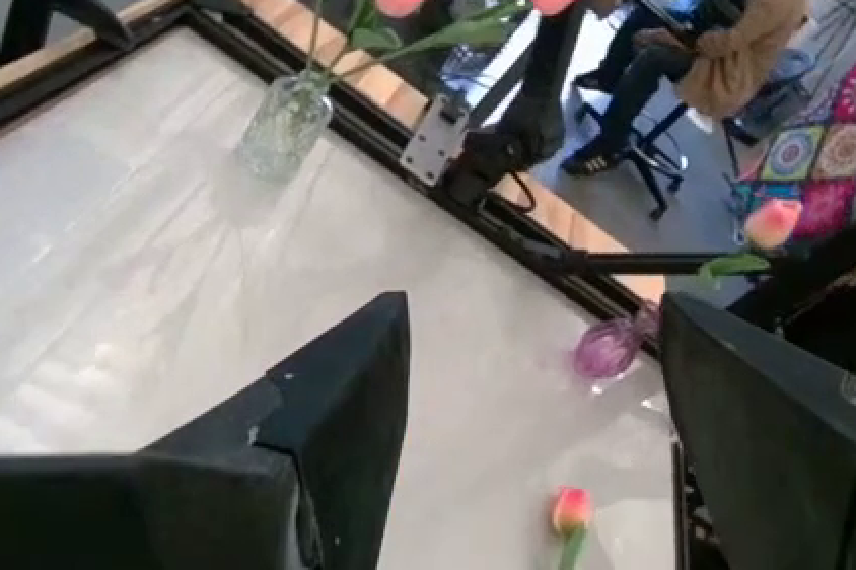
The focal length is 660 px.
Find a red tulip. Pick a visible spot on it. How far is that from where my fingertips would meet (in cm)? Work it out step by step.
Where the fingertips would meet: pixel (536, 326), depth ~ 11.0 cm
Red tulip: pixel (773, 222), depth ~ 52.7 cm
Forward = object depth - fingertip depth = 52.7 - 11.0 = 41.7 cm
Right of the fingertips ~ 23.0 cm
Down from the fingertips ~ -1.0 cm
Straight-line distance = sqrt(forward**2 + right**2 + down**2) = sqrt(41.7**2 + 23.0**2 + (-1.0)**2) = 47.6 cm
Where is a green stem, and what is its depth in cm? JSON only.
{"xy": [575, 540], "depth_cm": 56.4}
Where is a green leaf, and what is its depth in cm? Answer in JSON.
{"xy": [376, 39], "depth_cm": 46.9}
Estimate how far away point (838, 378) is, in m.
0.074
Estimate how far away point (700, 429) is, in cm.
9.0
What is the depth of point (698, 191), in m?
3.602
